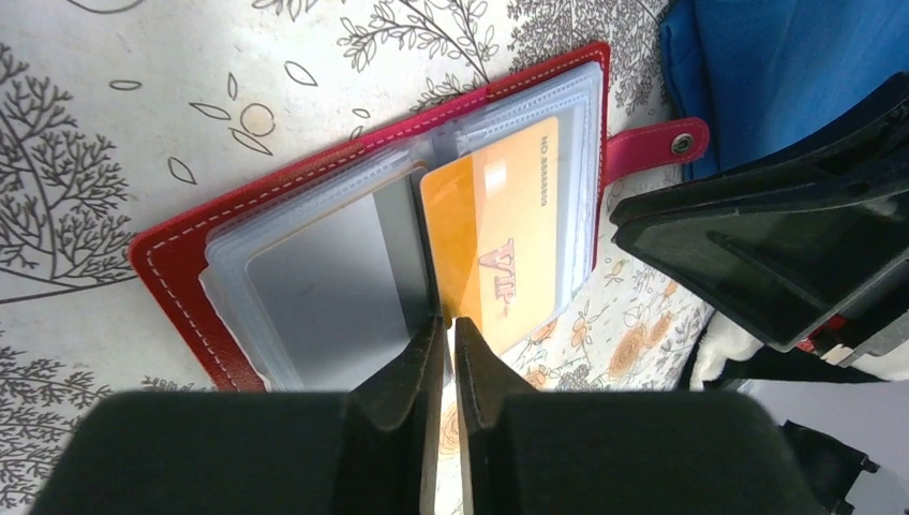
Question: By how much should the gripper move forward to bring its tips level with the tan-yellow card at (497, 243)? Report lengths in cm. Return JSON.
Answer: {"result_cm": 2.0}

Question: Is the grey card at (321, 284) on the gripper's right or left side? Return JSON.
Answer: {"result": "left"}

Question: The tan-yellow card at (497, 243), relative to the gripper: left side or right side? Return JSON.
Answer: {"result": "right"}

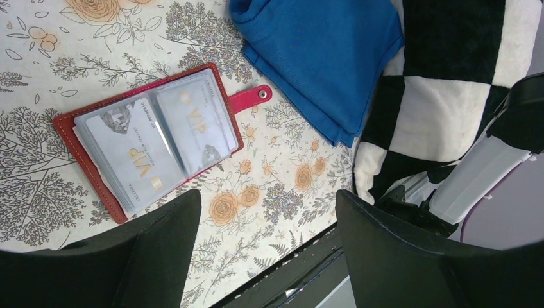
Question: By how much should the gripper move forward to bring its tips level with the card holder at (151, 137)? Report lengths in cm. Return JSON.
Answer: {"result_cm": 9.4}

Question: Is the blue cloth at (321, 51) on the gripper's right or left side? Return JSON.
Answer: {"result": "right"}

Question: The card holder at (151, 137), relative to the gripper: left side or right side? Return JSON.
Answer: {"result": "left"}

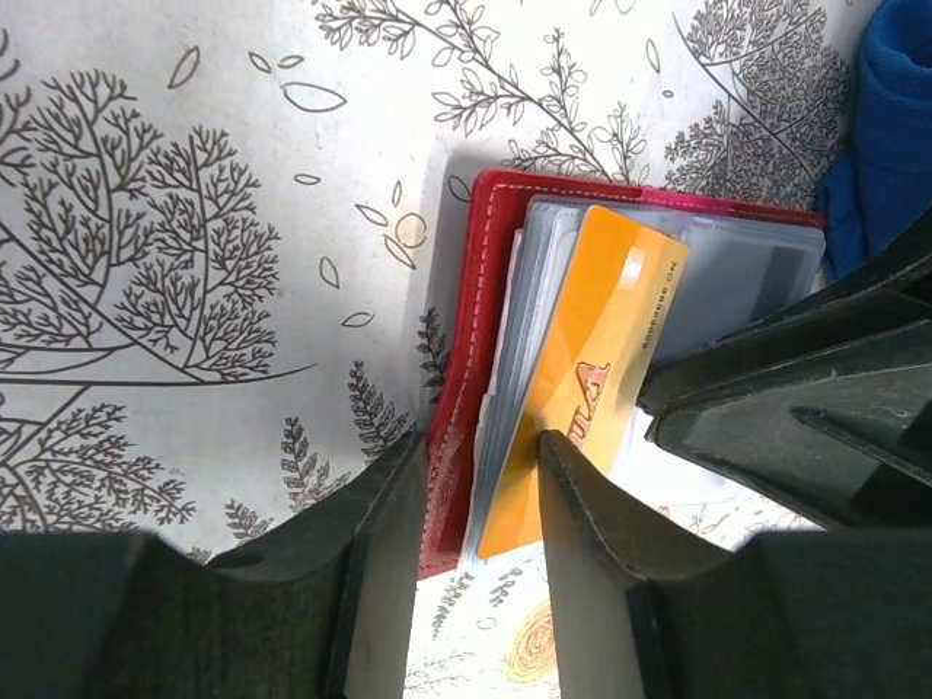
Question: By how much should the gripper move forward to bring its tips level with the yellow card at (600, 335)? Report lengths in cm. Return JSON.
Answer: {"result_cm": 2.1}

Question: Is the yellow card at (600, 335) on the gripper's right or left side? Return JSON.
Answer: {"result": "right"}

